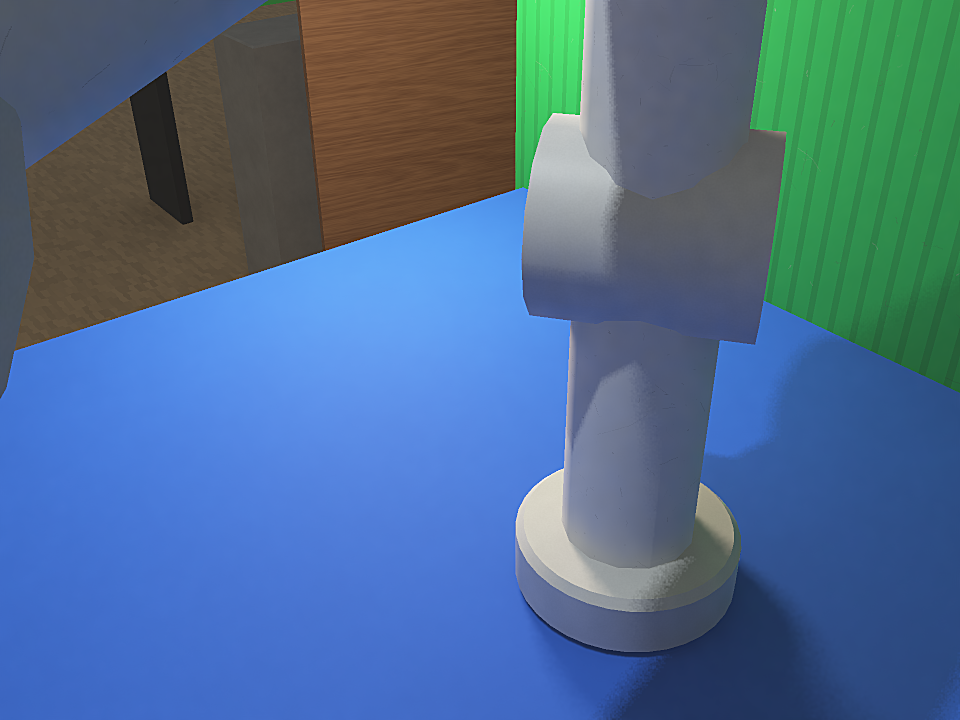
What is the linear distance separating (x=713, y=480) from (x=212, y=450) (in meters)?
0.304

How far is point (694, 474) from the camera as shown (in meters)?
0.459

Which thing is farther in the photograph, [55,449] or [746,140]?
[55,449]

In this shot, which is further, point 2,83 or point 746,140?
point 746,140

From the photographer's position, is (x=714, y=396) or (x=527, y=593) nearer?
(x=527, y=593)

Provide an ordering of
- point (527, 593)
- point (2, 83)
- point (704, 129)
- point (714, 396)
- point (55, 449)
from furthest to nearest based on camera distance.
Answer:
point (714, 396), point (55, 449), point (527, 593), point (704, 129), point (2, 83)

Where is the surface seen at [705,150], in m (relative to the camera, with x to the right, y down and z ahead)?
(0.083, -0.077, 0.365)

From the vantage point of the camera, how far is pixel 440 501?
1.871 feet

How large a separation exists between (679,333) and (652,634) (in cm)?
15.2

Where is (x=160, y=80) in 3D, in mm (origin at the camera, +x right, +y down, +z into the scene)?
(-870, -761, 2701)

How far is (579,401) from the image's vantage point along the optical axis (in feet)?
1.456

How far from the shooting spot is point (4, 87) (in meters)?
0.133

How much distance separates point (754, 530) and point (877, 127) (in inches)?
11.06

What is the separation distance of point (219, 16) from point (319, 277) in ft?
2.111

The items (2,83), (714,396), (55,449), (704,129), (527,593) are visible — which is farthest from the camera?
(714,396)

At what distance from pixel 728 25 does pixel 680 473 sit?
198mm

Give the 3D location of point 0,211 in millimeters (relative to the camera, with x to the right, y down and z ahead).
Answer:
(-66, -20, 136)

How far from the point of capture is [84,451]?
61.4 centimetres

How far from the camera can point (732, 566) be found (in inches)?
18.85

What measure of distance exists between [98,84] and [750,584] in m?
0.442

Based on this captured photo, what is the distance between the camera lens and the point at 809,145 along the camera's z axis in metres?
0.685

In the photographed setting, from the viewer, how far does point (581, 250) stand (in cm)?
38.3

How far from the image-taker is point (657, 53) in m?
0.346
